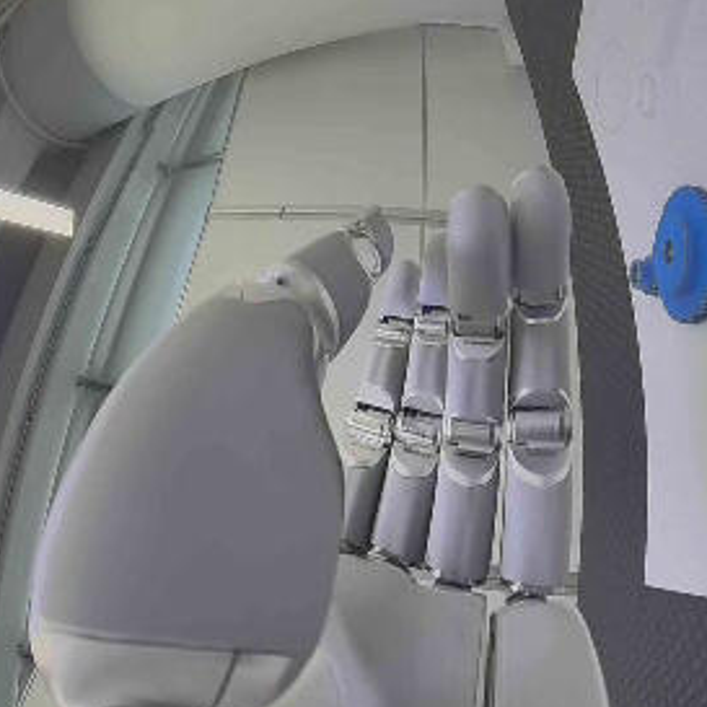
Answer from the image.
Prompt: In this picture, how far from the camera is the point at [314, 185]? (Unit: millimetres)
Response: 1251 mm

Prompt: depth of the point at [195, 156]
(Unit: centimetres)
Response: 188.3 cm

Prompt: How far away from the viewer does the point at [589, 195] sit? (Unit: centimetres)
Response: 30.2 cm

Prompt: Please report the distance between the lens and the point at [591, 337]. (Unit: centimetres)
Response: 32.5 cm

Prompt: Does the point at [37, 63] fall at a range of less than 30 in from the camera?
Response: No

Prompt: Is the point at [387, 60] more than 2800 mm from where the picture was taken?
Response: No

